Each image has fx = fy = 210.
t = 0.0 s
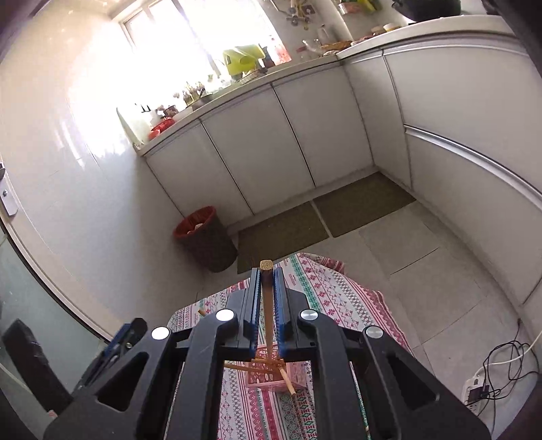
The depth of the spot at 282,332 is 7.3 centimeters.
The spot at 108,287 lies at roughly 54.0 centimeters from the camera.
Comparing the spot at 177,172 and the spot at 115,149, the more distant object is the spot at 177,172.
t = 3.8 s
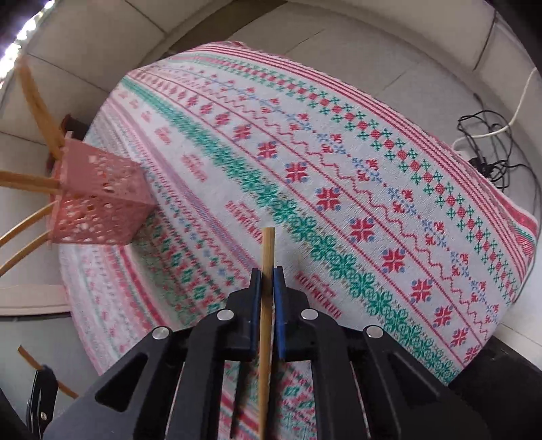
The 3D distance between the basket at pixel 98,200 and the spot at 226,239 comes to 11.1 centimeters.
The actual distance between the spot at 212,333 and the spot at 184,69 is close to 29.8 centimeters.
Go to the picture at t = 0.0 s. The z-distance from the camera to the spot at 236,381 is 35.6 centimeters.
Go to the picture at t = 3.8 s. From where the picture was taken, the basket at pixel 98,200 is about 12.5 centimeters away.
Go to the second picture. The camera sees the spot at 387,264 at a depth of 11.2 centimeters.
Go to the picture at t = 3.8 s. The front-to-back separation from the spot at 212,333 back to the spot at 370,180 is 5.4 centimeters.
